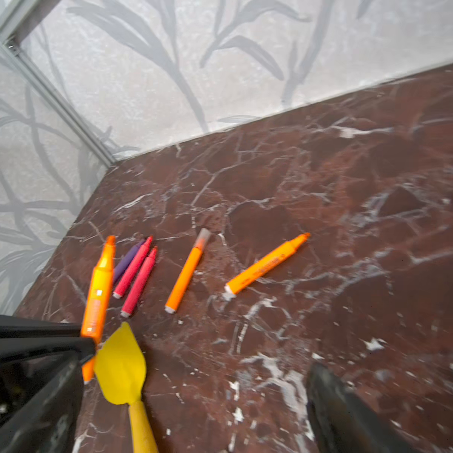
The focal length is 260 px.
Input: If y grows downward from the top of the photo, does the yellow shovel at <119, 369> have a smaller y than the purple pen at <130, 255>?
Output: no
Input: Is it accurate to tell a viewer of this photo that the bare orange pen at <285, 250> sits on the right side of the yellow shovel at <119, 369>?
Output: yes
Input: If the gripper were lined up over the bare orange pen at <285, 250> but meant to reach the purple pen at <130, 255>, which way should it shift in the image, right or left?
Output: left
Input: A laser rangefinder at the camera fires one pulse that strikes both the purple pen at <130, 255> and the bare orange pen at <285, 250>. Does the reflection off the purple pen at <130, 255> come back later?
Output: yes
